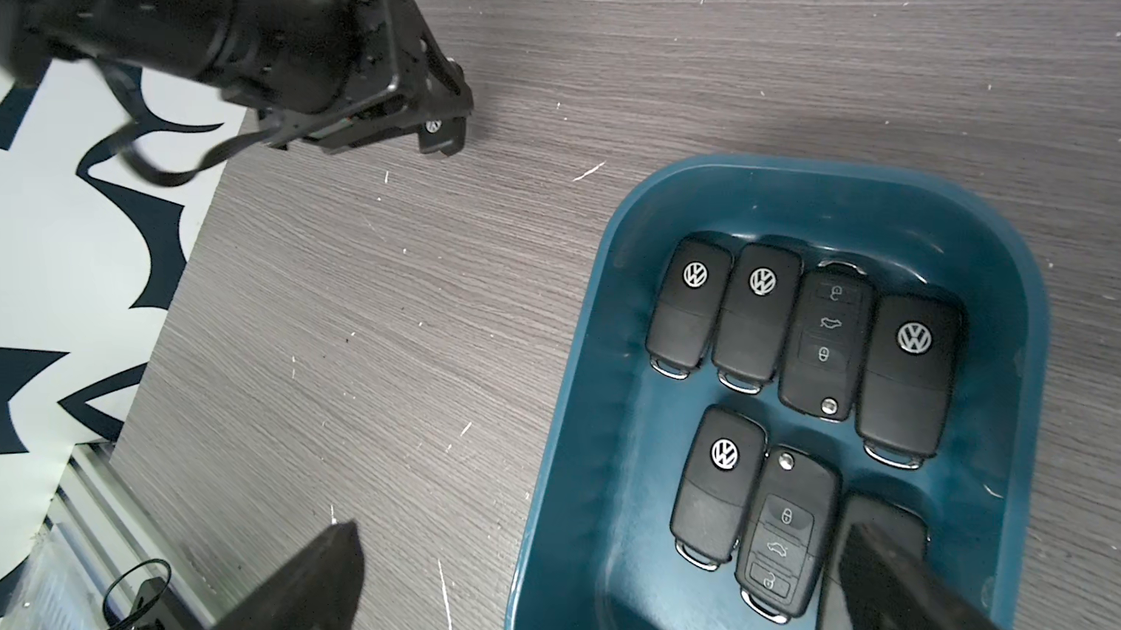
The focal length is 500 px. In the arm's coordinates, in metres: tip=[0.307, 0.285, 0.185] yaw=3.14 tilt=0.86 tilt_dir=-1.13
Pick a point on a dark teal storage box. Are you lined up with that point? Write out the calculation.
Dark teal storage box: pixel (625, 624)
Going straight down, the gripper lands at: (769, 476)
Offset right in the picture ≈ -0.081 m
Offset up in the picture ≈ -0.071 m
Picture right, in the arm's axes = (cos(yaw), sin(yaw)) = (cos(3.14), sin(3.14)) = (-1.000, 0.002)
Picture up, in the arm's axes = (-sin(yaw), cos(yaw)) = (-0.002, -1.000)
Move = offset right * picture right + offset up * picture up = -0.081 * (-1.000, 0.002) + (-0.071) * (-0.002, -1.000) = (0.081, 0.071) m
Goal = tip + move = (0.307, 0.285) + (0.081, 0.071) = (0.388, 0.356) m
Length of the move = sqrt(0.081^2 + 0.071^2) = 0.108 m
Lined up (within 0.02 m)? 0.108 >= 0.02, so no
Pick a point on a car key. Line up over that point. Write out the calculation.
Car key: pixel (723, 458)
Going straight down, the gripper lands at: (769, 476)
Offset right in the picture ≈ -0.021 m
Offset up in the picture ≈ 0.006 m
Picture right, in the arm's axes = (cos(yaw), sin(yaw)) = (cos(3.14), sin(3.14)) = (-1.000, 0.002)
Picture up, in the arm's axes = (-sin(yaw), cos(yaw)) = (-0.002, -1.000)
Move = offset right * picture right + offset up * picture up = -0.021 * (-1.000, 0.002) + 0.006 * (-0.002, -1.000) = (0.021, -0.006) m
Goal = tip + move = (0.307, 0.285) + (0.021, -0.006) = (0.328, 0.279) m
Length of the move = sqrt(0.021^2 + (-0.006)^2) = 0.022 m
Lined up before moving (within 0.02 m)? 0.022 >= 0.02, so no
